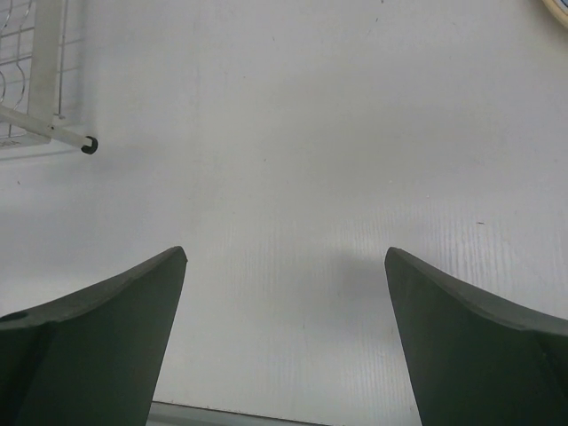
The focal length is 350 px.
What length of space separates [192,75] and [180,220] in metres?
0.175

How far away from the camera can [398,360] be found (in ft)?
0.999

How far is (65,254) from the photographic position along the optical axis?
45.1 cm

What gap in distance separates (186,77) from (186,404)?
0.373 metres

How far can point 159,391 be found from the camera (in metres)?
0.382

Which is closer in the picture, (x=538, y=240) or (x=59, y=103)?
(x=538, y=240)

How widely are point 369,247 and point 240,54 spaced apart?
0.259m

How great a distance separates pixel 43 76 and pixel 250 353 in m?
0.397

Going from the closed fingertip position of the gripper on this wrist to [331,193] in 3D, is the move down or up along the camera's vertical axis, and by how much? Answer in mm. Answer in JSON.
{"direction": "up", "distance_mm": 41}

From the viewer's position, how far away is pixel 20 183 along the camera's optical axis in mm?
496

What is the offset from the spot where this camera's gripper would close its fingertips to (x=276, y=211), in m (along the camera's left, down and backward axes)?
(0.008, -0.024, -0.208)

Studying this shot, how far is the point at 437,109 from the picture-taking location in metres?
0.315

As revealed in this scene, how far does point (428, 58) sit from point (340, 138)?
10.9 cm

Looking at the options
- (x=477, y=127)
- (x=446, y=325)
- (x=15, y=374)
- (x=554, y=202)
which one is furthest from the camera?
(x=477, y=127)

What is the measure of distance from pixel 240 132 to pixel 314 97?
0.089 metres

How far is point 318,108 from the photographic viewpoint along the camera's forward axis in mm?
353

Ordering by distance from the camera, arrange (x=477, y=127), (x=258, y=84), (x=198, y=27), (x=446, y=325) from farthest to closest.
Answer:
(x=198, y=27)
(x=258, y=84)
(x=477, y=127)
(x=446, y=325)

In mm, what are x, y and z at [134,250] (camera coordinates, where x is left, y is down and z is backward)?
(181, 39, -414)

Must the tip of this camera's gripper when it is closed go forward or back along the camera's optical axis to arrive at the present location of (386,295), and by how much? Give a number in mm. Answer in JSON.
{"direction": "forward", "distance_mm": 164}

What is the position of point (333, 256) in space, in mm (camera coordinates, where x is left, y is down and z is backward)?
(-46, 37, -333)

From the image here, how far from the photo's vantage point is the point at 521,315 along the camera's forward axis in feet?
0.257

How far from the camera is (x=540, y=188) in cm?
28.2

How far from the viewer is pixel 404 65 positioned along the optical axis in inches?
12.95

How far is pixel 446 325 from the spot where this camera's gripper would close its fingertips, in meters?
0.073

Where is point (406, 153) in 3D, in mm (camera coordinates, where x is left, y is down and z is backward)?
(-113, -59, -320)

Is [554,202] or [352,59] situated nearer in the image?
[554,202]

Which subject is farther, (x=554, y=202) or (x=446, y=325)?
(x=554, y=202)
